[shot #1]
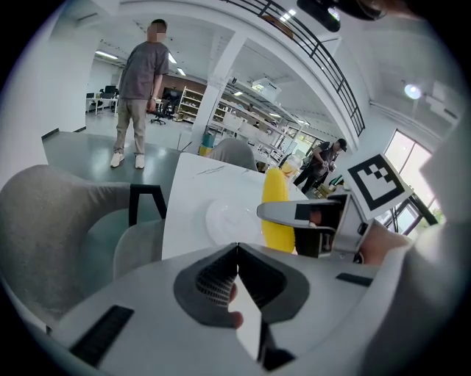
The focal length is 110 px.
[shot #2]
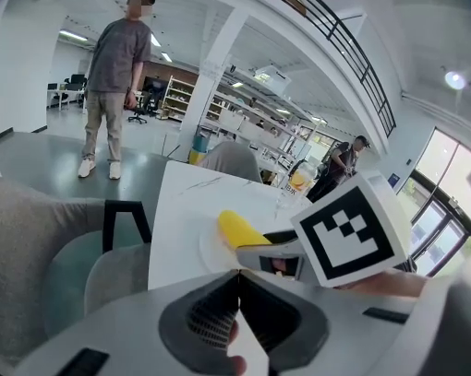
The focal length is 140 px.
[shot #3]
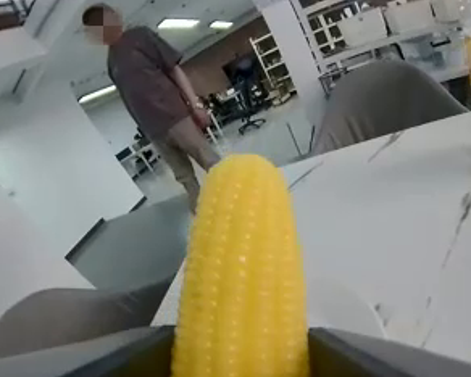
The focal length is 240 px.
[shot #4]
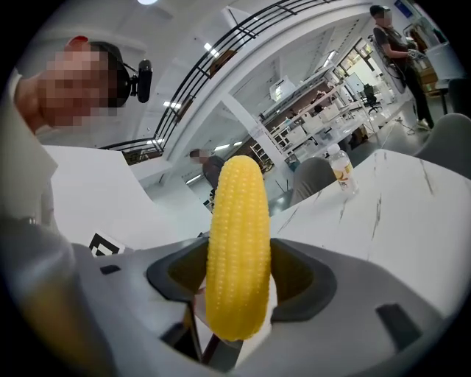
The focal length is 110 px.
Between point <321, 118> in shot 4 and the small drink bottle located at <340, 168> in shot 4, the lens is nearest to the small drink bottle located at <340, 168> in shot 4.
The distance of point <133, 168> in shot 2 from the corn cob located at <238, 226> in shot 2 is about 181.1cm.
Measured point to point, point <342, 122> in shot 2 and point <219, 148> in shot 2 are 458.2cm apart.
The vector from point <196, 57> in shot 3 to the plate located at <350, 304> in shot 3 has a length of 621.2cm.
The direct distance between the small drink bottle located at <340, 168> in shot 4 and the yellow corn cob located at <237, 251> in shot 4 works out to 39.7cm.
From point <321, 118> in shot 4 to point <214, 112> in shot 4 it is 212.7cm.
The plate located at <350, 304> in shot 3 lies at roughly 15.6cm from the camera.
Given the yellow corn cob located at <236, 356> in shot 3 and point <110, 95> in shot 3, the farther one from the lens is point <110, 95> in shot 3.
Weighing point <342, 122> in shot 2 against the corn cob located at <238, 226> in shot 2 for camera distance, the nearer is the corn cob located at <238, 226> in shot 2.
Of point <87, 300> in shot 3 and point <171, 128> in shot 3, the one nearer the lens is point <87, 300> in shot 3.
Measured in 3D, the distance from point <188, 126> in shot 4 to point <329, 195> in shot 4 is 282.6cm.
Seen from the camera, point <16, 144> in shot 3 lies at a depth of 281.5cm.
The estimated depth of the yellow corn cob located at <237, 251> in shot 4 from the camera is 8.7cm.
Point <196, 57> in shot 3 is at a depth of 540.1cm.
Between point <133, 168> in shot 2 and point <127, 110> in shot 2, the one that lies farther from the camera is point <127, 110> in shot 2.
